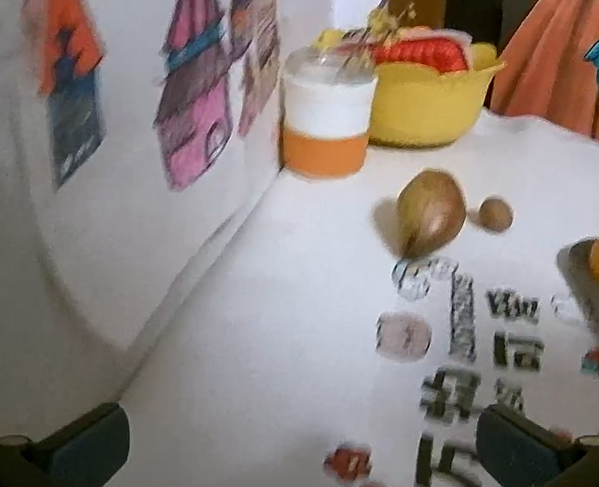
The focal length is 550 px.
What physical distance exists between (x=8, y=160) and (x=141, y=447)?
145mm

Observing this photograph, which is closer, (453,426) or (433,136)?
(453,426)

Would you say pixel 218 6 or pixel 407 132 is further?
pixel 407 132

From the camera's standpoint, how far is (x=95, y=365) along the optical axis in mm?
244

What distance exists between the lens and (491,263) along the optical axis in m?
0.392

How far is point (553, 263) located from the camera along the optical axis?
1.287 feet

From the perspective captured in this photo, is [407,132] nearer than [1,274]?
No

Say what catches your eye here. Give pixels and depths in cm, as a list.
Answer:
- white-and-orange cup (326, 122): 46.7 cm
- yellow bowl (433, 96): 51.1 cm
- small brown nut-like fruit (495, 212): 42.3 cm
- brown oval fruit (431, 212): 37.8 cm

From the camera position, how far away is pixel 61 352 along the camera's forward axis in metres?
0.219

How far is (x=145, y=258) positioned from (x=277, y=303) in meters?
0.105

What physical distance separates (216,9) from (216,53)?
2.7 centimetres

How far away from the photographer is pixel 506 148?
1.960 feet

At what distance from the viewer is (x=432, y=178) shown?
1.287 feet

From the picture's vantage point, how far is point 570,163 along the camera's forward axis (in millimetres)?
572

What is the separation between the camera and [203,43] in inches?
11.35

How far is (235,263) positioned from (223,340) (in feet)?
0.258

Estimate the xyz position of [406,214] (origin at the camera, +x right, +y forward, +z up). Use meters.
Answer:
(0.076, 0.384, 0.021)

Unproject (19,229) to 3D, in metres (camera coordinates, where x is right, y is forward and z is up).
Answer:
(-0.105, 0.186, 0.007)
